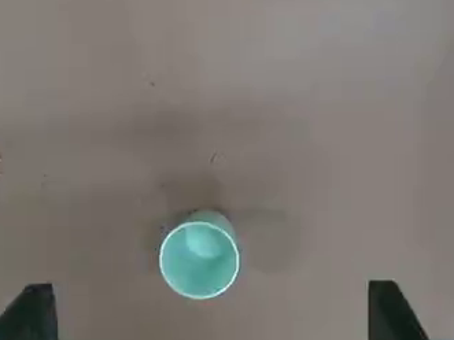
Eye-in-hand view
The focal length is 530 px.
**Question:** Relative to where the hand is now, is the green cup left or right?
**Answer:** Left.

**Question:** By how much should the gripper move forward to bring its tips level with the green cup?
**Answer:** 39.0 cm more.

